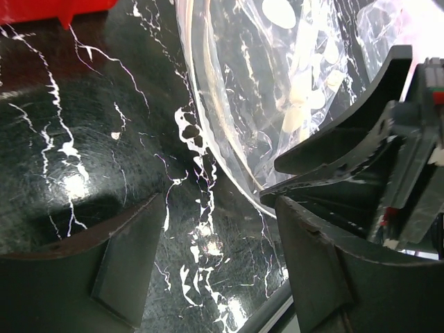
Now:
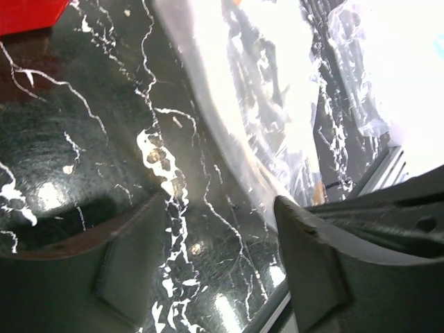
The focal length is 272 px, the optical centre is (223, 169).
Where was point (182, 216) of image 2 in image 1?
[211, 190]
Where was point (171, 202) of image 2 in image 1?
[201, 175]
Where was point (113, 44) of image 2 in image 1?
[158, 28]
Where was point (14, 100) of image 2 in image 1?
[76, 71]
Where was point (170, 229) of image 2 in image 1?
[199, 201]
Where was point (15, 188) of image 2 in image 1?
[73, 146]
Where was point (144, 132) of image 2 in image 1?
[181, 109]
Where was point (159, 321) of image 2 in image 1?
[186, 283]
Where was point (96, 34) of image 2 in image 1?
[145, 19]
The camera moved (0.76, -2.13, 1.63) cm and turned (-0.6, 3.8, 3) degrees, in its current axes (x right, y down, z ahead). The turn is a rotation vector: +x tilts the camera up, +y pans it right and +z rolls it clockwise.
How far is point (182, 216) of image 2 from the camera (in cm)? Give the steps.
Match in image 1: (211, 190)
Lens distortion: small
Corrected for the turn = (211, 190) rotated by (0.6, -3.8, -3) degrees = (194, 188)
Parallax in y = 188 - 216 = -28 px
Pixels from centre = 188 - 169 = 19 px
Depth = (focal length * move down - pixels from centre * move ahead) / parallax = (272 * (-2.13) - 19 * 1.63) / (-28) = (-579.36 - 30.97) / (-28) = -610.33 / (-28) = 21.8 cm
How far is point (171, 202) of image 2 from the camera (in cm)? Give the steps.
Match in image 1: (201, 175)
Lens distortion: small
Corrected for the turn = (201, 175) rotated by (0.6, -3.8, -3) degrees = (183, 174)
Parallax in y = 174 - 202 = -28 px
Pixels from centre = 174 - 169 = 5 px
Depth = (focal length * move down - pixels from centre * move ahead) / parallax = (272 * (-2.13) - 5 * 1.63) / (-28) = (-579.36 - 8.15) / (-28) = -587.51 / (-28) = 21.0 cm
